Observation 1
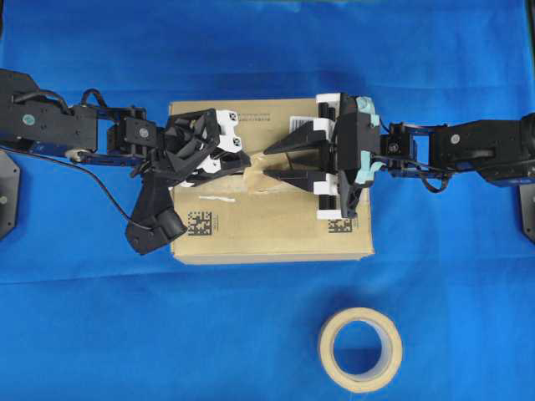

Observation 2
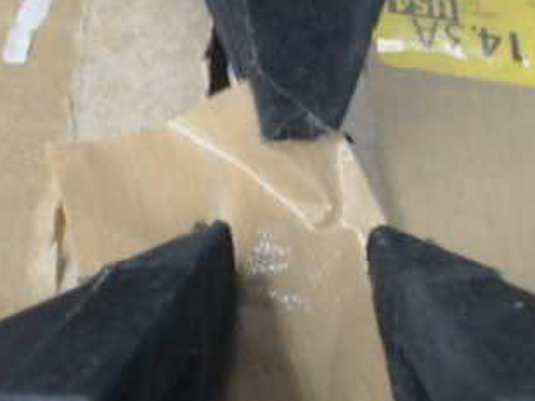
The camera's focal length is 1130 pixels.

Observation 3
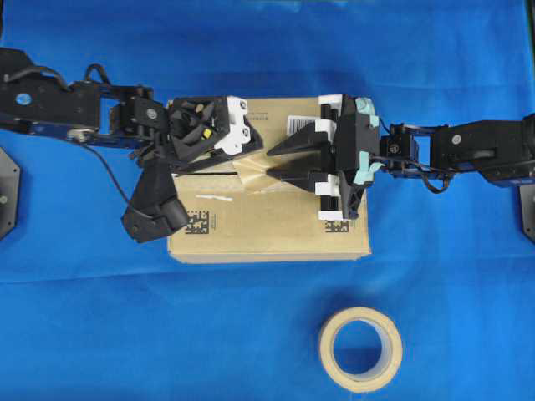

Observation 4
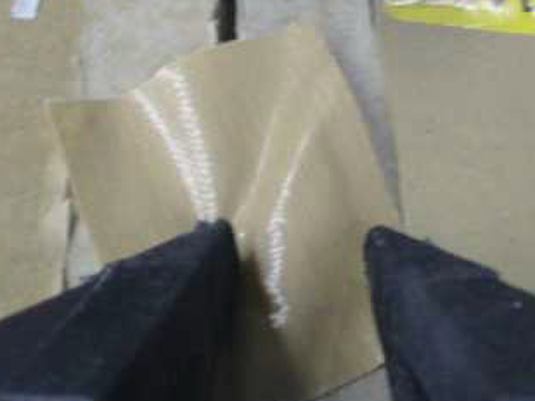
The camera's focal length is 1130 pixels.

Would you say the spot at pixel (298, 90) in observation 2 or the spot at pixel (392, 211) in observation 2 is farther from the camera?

The spot at pixel (392, 211) in observation 2

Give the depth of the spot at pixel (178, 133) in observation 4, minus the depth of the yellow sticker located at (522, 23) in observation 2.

-0.034 meters

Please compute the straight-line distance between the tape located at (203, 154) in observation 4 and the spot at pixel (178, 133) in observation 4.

0.006 meters

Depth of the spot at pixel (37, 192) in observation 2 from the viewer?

0.182 meters

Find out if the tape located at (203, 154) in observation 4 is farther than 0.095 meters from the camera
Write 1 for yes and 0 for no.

1

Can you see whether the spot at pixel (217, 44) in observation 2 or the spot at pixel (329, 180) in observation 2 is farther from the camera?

The spot at pixel (217, 44) in observation 2

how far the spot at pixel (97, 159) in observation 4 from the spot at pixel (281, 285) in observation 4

0.038 meters

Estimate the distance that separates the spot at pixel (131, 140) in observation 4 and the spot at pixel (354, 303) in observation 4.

0.046 meters

